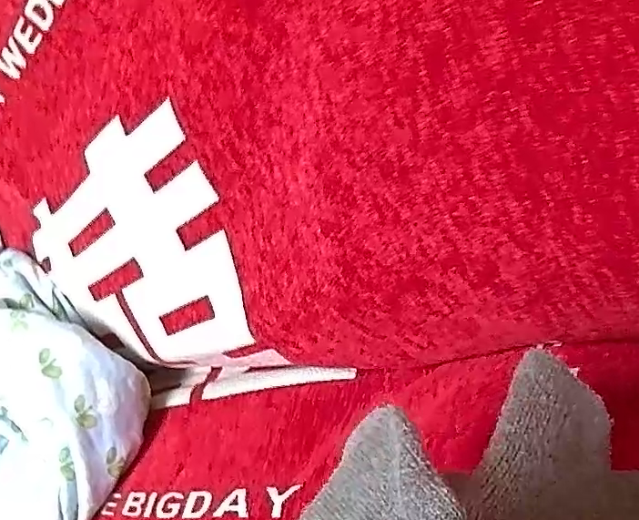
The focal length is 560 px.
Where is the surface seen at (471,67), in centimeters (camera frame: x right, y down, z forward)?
(5.6, -8.0, 21.3)

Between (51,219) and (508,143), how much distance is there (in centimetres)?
49.0

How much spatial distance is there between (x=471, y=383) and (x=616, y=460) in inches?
4.80

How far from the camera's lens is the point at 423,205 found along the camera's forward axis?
262 mm

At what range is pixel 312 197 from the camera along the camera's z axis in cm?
31.3

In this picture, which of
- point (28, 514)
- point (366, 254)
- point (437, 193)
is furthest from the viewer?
point (28, 514)

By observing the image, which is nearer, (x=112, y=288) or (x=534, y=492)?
(x=534, y=492)

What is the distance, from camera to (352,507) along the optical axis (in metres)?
0.134

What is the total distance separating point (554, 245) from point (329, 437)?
0.823 feet

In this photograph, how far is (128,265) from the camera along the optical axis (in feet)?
1.596

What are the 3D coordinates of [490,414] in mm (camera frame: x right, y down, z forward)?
(98, 89, 305)

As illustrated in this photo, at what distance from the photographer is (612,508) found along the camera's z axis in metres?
0.189

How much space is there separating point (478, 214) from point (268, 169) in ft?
0.494

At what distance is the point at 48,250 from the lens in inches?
23.15

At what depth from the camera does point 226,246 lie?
1.324 ft

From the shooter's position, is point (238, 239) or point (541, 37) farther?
point (238, 239)

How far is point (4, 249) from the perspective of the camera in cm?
68.9

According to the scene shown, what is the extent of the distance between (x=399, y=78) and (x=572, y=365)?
0.604 feet

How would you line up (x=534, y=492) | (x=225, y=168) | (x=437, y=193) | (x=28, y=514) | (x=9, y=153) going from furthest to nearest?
(x=9, y=153) > (x=28, y=514) > (x=225, y=168) > (x=437, y=193) > (x=534, y=492)

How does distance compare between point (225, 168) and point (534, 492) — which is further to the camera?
point (225, 168)

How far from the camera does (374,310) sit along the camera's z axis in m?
0.328

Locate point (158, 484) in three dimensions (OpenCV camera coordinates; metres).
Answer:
(-0.152, 0.191, 0.466)

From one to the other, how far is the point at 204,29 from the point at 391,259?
186 millimetres
